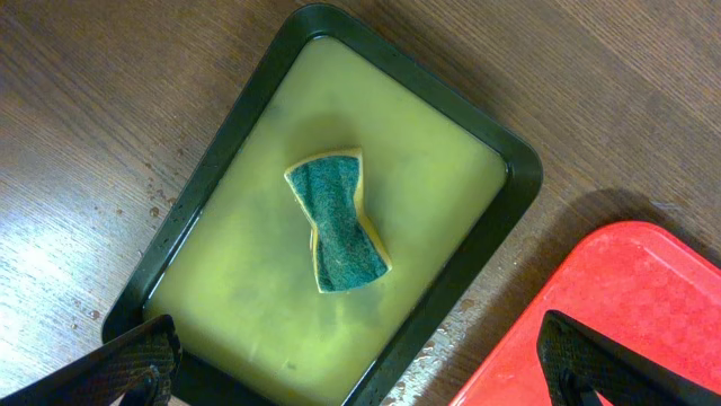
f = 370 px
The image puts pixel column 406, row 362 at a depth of 26 cm.
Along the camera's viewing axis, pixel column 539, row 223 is 28 cm out.
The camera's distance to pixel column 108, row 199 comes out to 27 cm.
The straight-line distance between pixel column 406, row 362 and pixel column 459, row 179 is 14 cm.
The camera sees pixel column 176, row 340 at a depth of 10 cm.
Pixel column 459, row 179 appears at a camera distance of 27 cm.
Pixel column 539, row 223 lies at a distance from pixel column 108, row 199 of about 32 cm.
